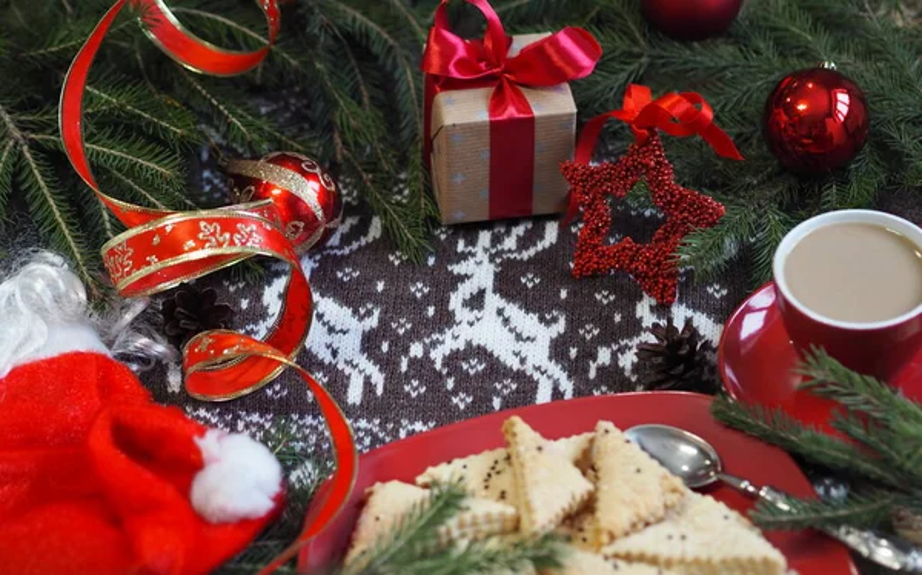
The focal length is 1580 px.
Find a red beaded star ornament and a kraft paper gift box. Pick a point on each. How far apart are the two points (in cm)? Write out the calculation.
Red beaded star ornament: at (659, 183), depth ≈ 81.5 cm
Kraft paper gift box: at (478, 152), depth ≈ 83.0 cm
Offset in the image plane ≈ 9.5 cm
Depth offset = 83.0 - 81.5 = 1.5 cm
Distance = √(offset in the image plane² + depth offset²) = √(9.5² + 1.5²) = 9.6 cm
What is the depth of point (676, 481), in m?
0.675
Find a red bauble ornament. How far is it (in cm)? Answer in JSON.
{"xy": [291, 194], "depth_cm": 83.3}
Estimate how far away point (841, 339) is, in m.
0.685
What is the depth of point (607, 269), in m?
0.832
